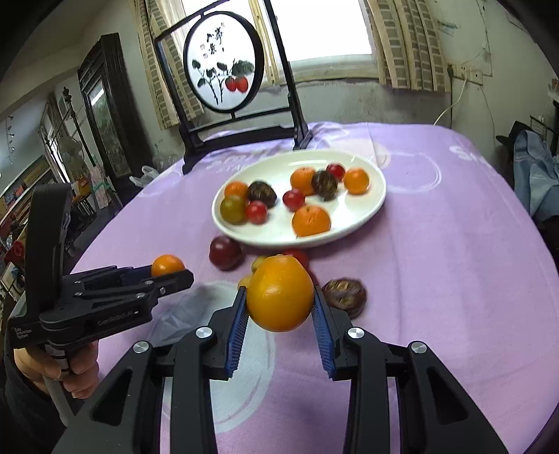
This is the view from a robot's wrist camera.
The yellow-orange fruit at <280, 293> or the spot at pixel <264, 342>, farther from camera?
The spot at pixel <264, 342>
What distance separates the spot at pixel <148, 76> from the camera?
Approx. 32.0 inches
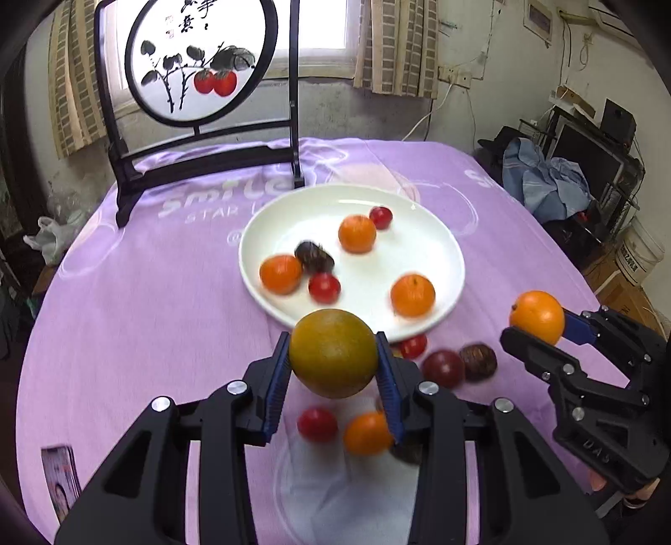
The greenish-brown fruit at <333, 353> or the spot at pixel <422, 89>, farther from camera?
The spot at pixel <422, 89>
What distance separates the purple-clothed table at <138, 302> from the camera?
Approx. 9.7 inches
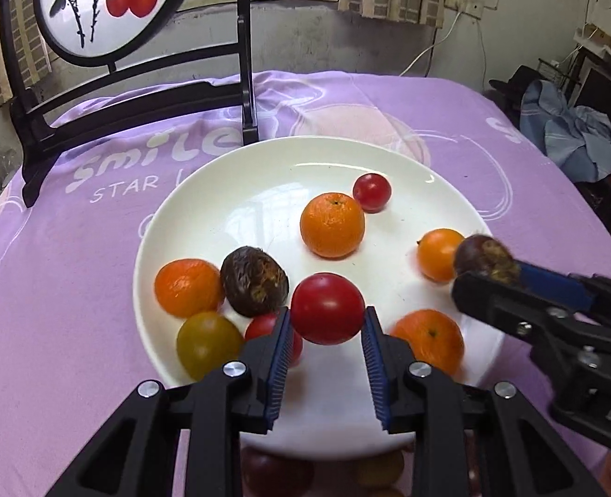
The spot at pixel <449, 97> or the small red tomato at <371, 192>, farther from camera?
The spot at pixel <449, 97>
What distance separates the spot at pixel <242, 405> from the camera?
Approx. 2.7 inches
